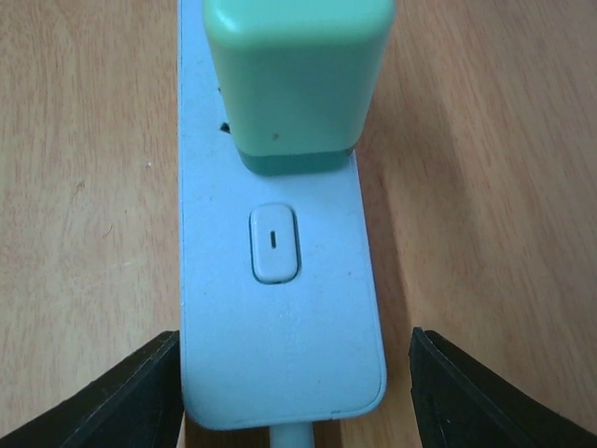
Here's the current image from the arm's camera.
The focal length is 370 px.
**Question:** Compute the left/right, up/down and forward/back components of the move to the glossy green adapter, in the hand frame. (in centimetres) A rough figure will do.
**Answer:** left 0, up 7 and back 2

